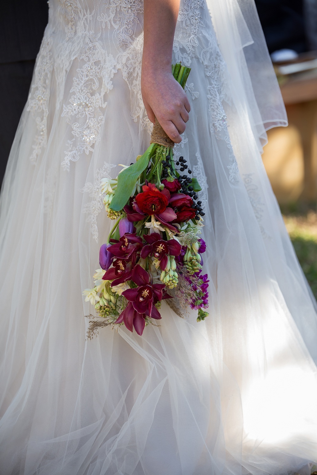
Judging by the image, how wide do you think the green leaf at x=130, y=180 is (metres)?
About 0.032 metres.
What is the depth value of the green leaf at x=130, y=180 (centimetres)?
The depth is 90.8 centimetres.
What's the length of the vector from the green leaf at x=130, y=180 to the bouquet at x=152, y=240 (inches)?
Best guess: 4.2 inches.
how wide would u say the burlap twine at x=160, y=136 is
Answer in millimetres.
Looks like 32 millimetres.
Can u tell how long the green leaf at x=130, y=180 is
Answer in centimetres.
around 12.8 centimetres
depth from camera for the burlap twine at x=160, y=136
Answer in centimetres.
It's roughly 95.1 centimetres from the lens.
